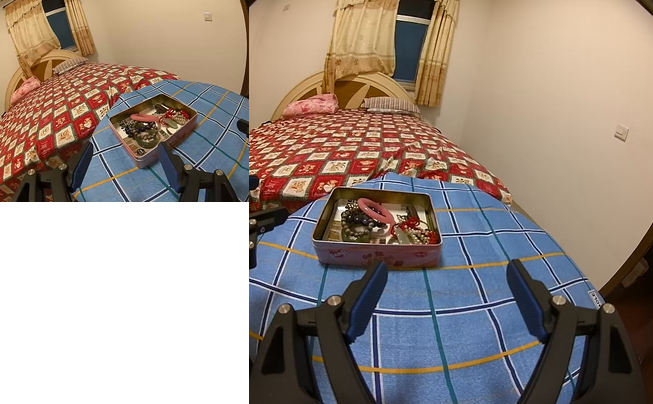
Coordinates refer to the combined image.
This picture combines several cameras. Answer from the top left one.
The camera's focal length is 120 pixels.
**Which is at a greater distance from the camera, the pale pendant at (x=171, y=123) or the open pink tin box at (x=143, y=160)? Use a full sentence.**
Of the pale pendant at (x=171, y=123) and the open pink tin box at (x=143, y=160), the more distant from the viewpoint is the pale pendant.

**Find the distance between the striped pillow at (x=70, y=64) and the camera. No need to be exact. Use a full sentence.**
The range from the camera to the striped pillow at (x=70, y=64) is 1.73 metres.

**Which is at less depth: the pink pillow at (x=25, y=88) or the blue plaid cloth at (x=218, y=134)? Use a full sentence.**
The pink pillow at (x=25, y=88) and the blue plaid cloth at (x=218, y=134) differ in depth, and the closer of them is the blue plaid cloth.

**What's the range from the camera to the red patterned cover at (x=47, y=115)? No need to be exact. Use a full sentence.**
In camera coordinates, the red patterned cover at (x=47, y=115) has a depth of 0.53 metres.

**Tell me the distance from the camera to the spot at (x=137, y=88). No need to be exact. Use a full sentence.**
In camera coordinates, the spot at (x=137, y=88) has a depth of 0.55 metres.

